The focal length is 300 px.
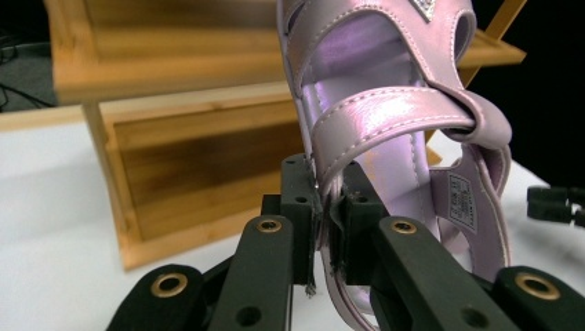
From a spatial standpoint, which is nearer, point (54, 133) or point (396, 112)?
point (396, 112)

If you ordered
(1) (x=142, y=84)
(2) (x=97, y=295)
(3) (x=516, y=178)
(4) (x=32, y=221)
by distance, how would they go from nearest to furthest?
(1) (x=142, y=84), (2) (x=97, y=295), (4) (x=32, y=221), (3) (x=516, y=178)

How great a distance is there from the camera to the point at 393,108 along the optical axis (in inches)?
3.23

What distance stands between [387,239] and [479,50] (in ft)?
1.130

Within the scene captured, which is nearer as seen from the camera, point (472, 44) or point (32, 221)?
point (32, 221)

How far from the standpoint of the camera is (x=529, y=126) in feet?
3.207

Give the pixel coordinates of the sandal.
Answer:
(406, 131)

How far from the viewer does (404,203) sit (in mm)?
163

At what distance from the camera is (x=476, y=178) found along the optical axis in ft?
0.368

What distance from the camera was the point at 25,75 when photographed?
1.473 meters

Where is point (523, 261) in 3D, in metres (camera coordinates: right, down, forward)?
(0.297, 0.123, 0.382)

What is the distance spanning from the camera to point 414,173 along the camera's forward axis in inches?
6.47

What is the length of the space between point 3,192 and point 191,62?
0.273 meters

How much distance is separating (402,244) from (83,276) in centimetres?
29.1

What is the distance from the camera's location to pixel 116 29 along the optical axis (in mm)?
192

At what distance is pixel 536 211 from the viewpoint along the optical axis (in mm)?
371

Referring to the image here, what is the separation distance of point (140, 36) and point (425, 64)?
18.0 cm

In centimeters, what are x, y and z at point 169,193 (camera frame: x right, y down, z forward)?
(-13.7, 3.1, 33.1)
